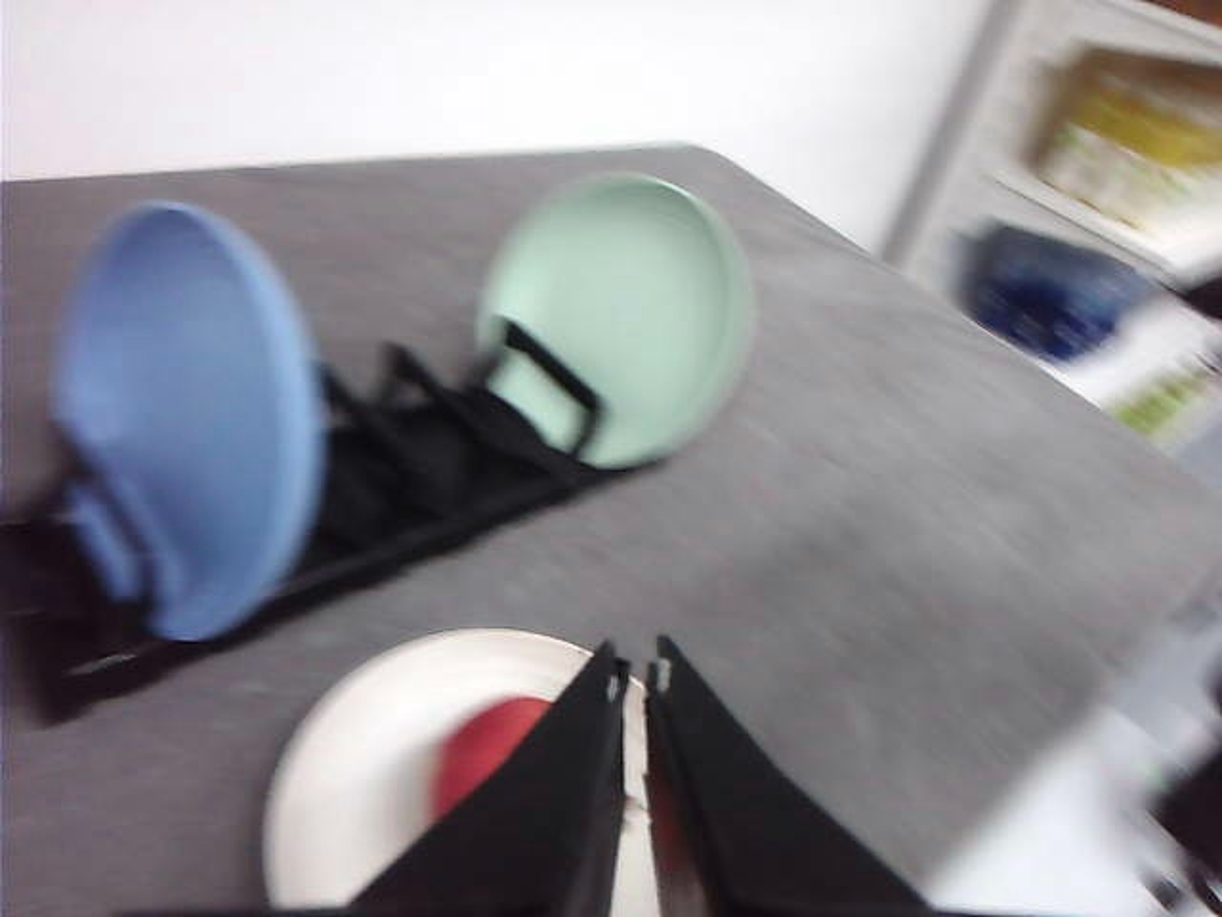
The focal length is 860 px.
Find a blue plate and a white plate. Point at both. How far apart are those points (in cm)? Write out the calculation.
Blue plate: pixel (188, 400), depth ~ 43.8 cm
White plate: pixel (354, 772), depth ~ 39.9 cm
Difference in the image plane ~ 19.8 cm
Depth difference = 43.8 - 39.9 = 3.9 cm
Total distance = sqrt(difference in the image plane**2 + depth difference**2) = sqrt(19.8**2 + 3.9**2) = 20.2 cm
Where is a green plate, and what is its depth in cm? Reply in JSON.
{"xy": [625, 276], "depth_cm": 62.4}
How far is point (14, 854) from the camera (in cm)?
34.7
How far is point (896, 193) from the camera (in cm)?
165.6
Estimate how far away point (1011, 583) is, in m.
0.654
